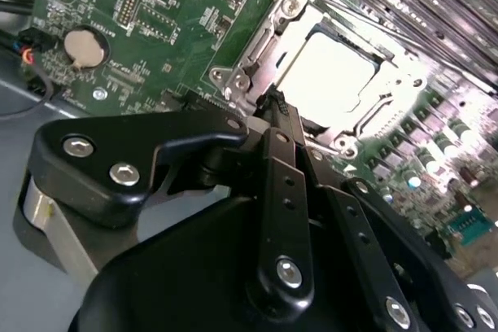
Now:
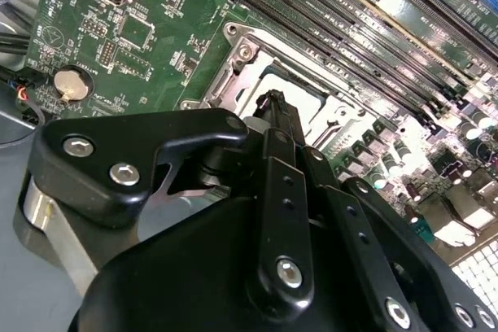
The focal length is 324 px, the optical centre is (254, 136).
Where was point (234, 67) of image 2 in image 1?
[276, 27]
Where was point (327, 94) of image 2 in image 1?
[381, 60]
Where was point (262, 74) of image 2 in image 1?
[309, 34]
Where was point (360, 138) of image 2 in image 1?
[411, 114]
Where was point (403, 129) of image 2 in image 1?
[462, 103]
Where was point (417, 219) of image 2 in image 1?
[470, 207]
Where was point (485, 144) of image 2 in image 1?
out of view
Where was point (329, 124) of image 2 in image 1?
[380, 96]
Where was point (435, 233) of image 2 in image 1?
[496, 223]
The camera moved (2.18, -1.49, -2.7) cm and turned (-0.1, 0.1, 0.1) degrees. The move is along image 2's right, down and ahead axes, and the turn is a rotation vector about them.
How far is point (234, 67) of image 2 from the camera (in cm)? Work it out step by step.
In image 1: (276, 27)
Lens distortion: small
With the camera's turn undone = (276, 27) rotated by (0.1, -0.1, -0.1) degrees = (275, 26)
Parallax in x = 275 - 234 = 41 px
Pixels from centre = 275 - 254 = 21 px
Depth = (focal length * move right - pixels from centre * move ahead) / parallax = (324 * 2.18 - 21 * (-2.7)) / 41 = (706.32 - (-56.7)) / 41 = 763.02 / 41 = 18.6 cm
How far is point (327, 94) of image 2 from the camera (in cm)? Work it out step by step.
In image 1: (381, 60)
Lens distortion: small
With the camera's turn undone = (381, 60) rotated by (0.1, -0.1, -0.1) degrees = (380, 59)
Parallax in x = 380 - 327 = 53 px
Pixels from centre = 380 - 254 = 126 px
Depth = (focal length * move right - pixels from centre * move ahead) / parallax = (324 * 2.18 - 126 * (-2.7)) / 53 = (706.32 - (-340.2)) / 53 = 1046.52 / 53 = 19.7 cm
